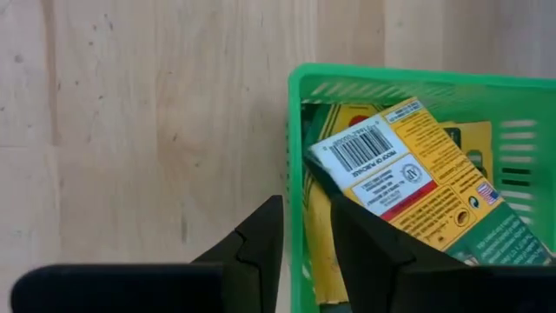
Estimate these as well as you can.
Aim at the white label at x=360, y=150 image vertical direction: Up.
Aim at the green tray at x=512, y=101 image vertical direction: Up.
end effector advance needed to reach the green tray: 6 centimetres.
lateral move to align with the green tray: Right: 12 centimetres.
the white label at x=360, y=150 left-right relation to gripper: Right.
